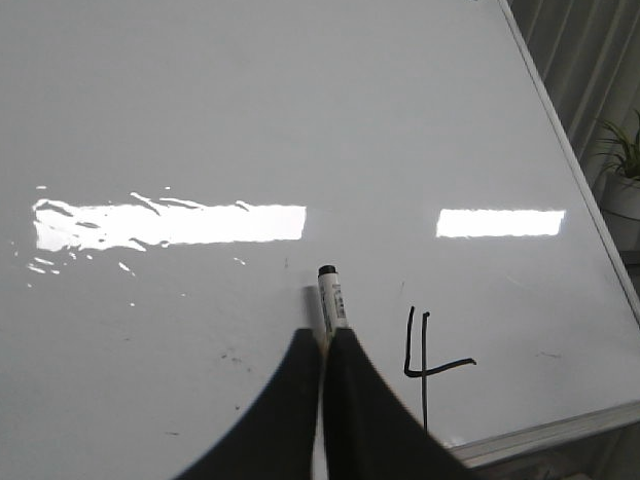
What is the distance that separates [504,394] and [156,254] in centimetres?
31.8

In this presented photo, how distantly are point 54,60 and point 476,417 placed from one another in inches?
16.75

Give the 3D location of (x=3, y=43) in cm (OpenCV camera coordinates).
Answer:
(-21.7, -13.5, 34.8)

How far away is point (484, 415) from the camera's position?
43.1 cm

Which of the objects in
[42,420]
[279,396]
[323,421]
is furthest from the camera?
[42,420]

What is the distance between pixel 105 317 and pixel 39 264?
4.9 cm

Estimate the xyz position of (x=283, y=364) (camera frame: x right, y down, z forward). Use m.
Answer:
(-0.007, 0.023, 0.095)

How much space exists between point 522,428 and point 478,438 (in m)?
0.053

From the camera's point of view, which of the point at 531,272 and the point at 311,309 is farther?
the point at 531,272

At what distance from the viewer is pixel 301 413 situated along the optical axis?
79mm

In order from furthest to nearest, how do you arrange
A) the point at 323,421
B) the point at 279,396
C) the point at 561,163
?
1. the point at 561,163
2. the point at 323,421
3. the point at 279,396

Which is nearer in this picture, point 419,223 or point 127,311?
point 127,311

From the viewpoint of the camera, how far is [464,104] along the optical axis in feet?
1.966

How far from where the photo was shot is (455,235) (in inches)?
19.74

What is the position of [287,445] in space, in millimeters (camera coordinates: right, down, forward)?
(-4, 28, 71)

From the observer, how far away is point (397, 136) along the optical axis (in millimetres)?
515

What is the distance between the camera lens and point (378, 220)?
0.457 metres

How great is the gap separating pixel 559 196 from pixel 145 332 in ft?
1.688

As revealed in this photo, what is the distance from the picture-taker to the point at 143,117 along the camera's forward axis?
14.94 inches

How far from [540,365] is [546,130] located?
13.25 inches

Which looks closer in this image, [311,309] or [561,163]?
[311,309]

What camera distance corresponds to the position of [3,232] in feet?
1.001

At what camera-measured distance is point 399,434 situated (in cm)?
7.5
